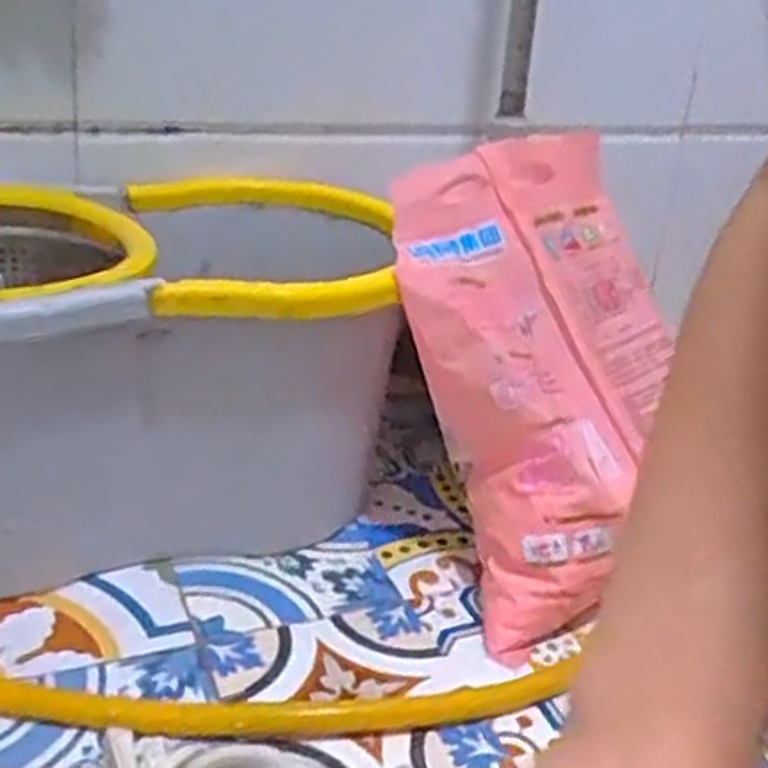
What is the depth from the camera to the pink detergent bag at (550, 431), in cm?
73.8
